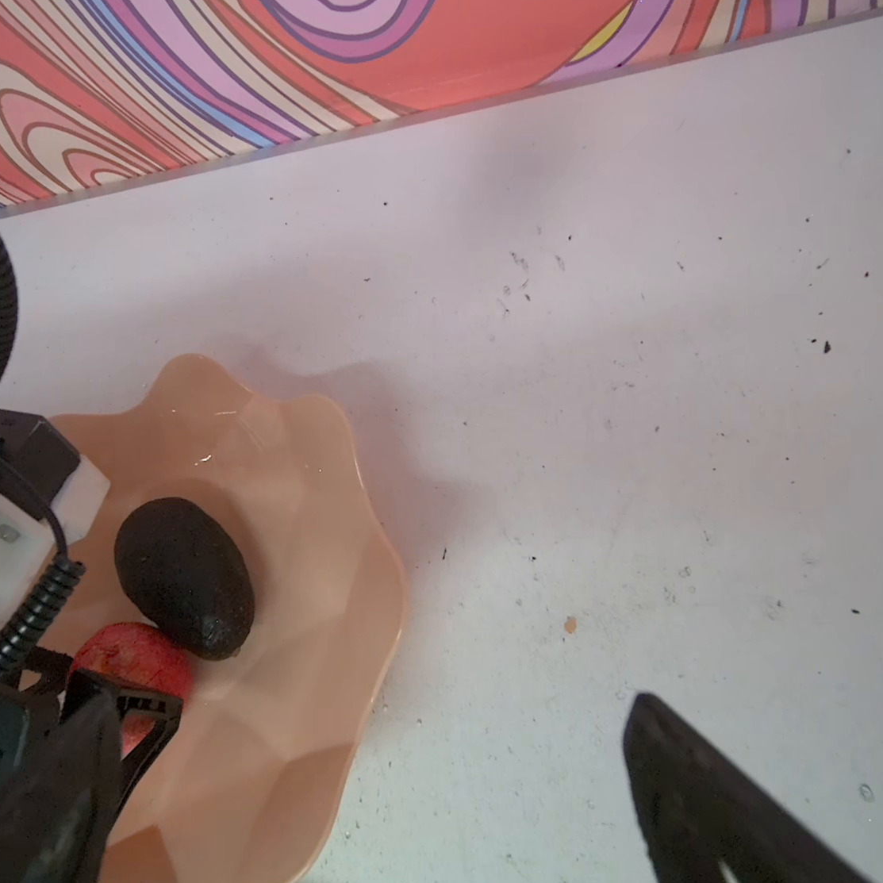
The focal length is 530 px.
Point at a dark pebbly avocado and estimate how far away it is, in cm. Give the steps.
Location: (180, 563)
Endpoints: (128, 516), (247, 635)
Size in the image = sqrt((247 - 128)^2 + (635 - 516)^2) = 168 px
True size ≈ 8.7 cm
Depth = focal length * true size / size in the image = 530 * 8.7 / 168 = 27.4 cm
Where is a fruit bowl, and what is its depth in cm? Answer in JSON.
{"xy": [228, 817], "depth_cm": 24.3}
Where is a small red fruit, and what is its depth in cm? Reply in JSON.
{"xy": [127, 652], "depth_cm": 26.5}
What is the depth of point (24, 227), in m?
0.509
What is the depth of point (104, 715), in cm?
9.0
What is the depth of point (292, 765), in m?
0.246
